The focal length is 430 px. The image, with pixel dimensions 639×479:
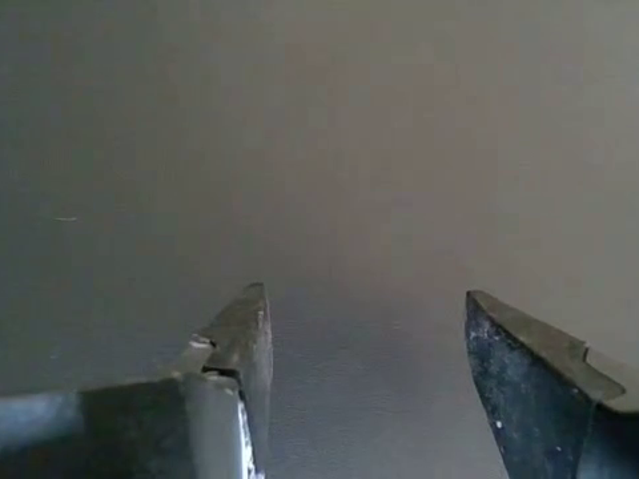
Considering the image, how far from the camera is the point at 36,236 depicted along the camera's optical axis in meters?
0.154

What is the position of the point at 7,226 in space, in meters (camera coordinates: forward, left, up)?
(0.154, 0.106, 0.004)

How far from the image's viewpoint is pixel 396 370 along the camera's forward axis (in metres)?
0.149

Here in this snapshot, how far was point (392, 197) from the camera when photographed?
15.9 centimetres

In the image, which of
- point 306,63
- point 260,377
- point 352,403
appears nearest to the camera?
point 260,377

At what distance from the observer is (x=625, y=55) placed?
0.171 m

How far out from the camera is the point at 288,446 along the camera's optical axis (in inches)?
5.67

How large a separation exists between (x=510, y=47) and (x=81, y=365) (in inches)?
7.77

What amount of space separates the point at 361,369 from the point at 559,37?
155 millimetres

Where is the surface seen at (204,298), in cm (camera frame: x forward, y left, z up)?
(15.1, 3.9, -2.0)

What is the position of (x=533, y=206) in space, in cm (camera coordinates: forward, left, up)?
(15.9, -8.1, 1.2)

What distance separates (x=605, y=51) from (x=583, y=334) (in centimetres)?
11.7

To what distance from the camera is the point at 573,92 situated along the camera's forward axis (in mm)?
168

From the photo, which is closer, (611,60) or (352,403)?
(352,403)

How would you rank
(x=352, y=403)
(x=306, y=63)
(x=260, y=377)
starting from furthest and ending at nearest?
1. (x=306, y=63)
2. (x=352, y=403)
3. (x=260, y=377)

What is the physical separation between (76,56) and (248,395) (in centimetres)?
15.1

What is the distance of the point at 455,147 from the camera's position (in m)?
0.162

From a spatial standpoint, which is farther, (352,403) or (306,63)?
(306,63)

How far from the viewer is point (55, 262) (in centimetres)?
15.2

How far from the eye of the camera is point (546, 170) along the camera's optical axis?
0.162 m

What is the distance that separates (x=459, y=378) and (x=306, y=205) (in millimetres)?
82

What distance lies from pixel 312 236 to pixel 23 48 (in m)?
0.127
